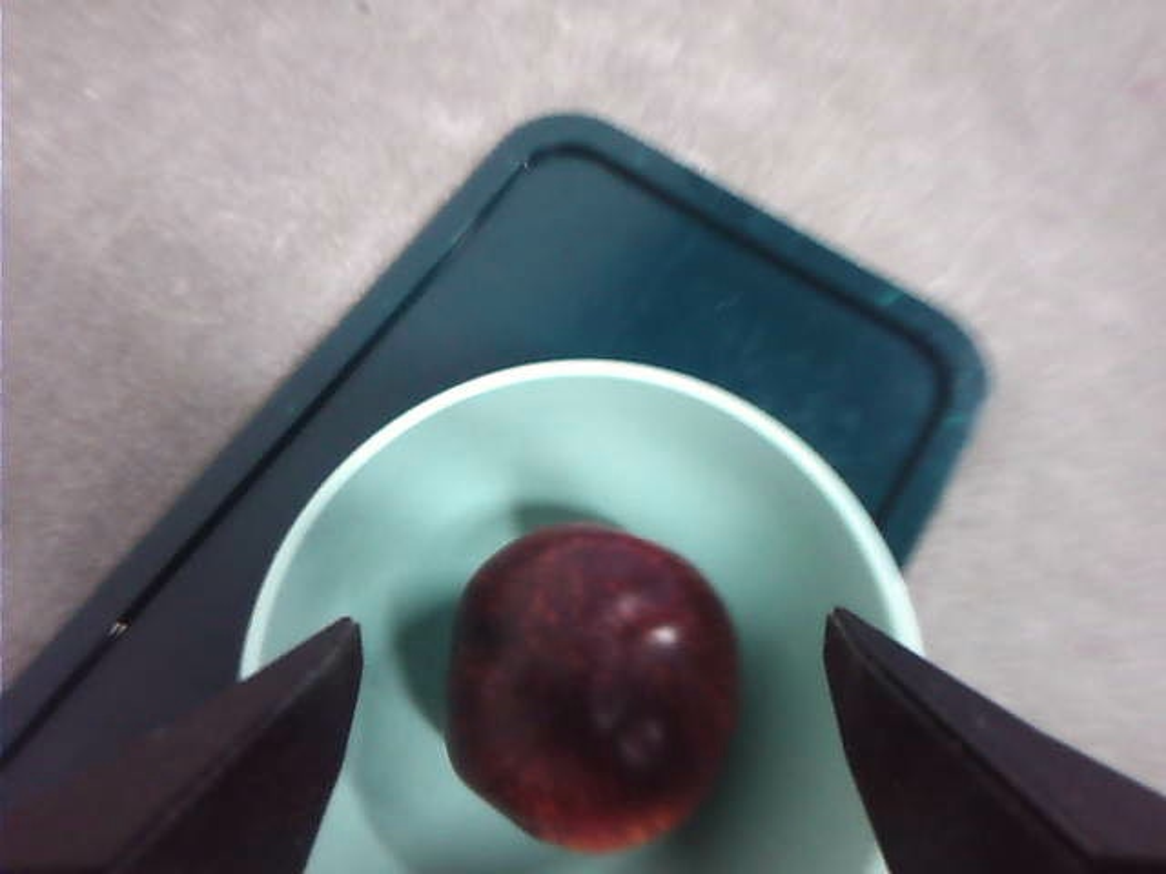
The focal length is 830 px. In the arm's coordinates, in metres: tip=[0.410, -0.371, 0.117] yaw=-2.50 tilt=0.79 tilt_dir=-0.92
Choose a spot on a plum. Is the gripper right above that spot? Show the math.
Plum: at (596, 685)
Spot straight below the gripper: (604, 666)
Gap right in the picture: about -0.001 m
Gap up in the picture: about -0.003 m
Picture right, in the arm's axes = (cos(yaw), sin(yaw)) = (cos(-2.50), sin(-2.50)) = (-0.801, -0.598)
Picture up, in the arm's axes = (-sin(yaw), cos(yaw)) = (0.598, -0.801)
Move = gap right * picture right + gap up * picture up = -0.001 * (-0.801, -0.598) + (-0.003) * (0.598, -0.801) = (-0.001, 0.003) m
Target = tip + move = (0.410, -0.371) + (-0.001, 0.003) = (0.409, -0.368) m
Distance to move = sqrt((-0.001)^2 + 0.003^2) = 0.003 m
Lined up (within 0.02 m)? 0.003 < 0.02, so yes
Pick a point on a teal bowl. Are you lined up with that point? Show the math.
Teal bowl: at (766, 512)
Spot straight below the gripper: (604, 666)
Gap right in the picture: about 0.037 m
Gap up in the picture: about 0.038 m
Picture right, in the arm's axes = (cos(yaw), sin(yaw)) = (cos(-2.50), sin(-2.50)) = (-0.801, -0.598)
Picture up, in the arm's axes = (-sin(yaw), cos(yaw)) = (0.598, -0.801)
Move = gap right * picture right + gap up * picture up = 0.037 * (-0.801, -0.598) + 0.038 * (0.598, -0.801) = (-0.007, -0.053) m
Target = tip + move = (0.410, -0.371) + (-0.007, -0.053) = (0.403, -0.424) m
Distance to move = sqrt((-0.007)^2 + (-0.053)^2) = 0.053 m
Lined up (within 0.02 m)? 0.053 >= 0.02, so no
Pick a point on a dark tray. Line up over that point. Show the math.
Dark tray: at (638, 255)
Spot straight below the gripper: (604, 666)
Gap right in the picture: about 0.011 m
Gap up in the picture: about 0.130 m
Picture right, in the arm's axes = (cos(yaw), sin(yaw)) = (cos(-2.50), sin(-2.50)) = (-0.801, -0.598)
Picture up, in the arm's axes = (-sin(yaw), cos(yaw)) = (0.598, -0.801)
Move = gap right * picture right + gap up * picture up = 0.011 * (-0.801, -0.598) + 0.130 * (0.598, -0.801) = (0.069, -0.111) m
Target = tip + move = (0.410, -0.371) + (0.069, -0.111) = (0.479, -0.482) m
Distance to move = sqrt(0.069^2 + (-0.111)^2) = 0.131 m
Already lined up (within 0.02 m)? 0.131 >= 0.02, so no
